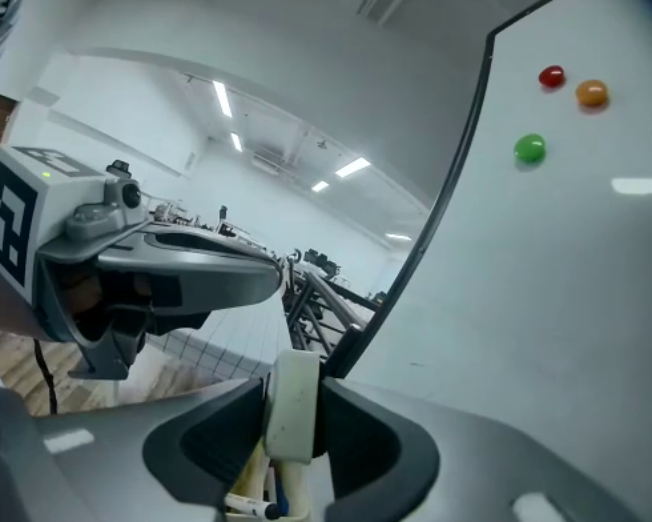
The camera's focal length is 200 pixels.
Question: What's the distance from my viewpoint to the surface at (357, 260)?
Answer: 555 cm

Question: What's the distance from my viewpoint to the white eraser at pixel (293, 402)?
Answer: 9 cm

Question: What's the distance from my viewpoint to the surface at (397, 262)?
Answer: 565 cm

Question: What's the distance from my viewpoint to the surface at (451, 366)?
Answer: 12 cm

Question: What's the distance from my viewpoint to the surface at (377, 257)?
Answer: 564 cm

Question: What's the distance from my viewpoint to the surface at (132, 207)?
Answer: 10 cm

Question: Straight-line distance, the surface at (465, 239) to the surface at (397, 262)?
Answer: 580 cm

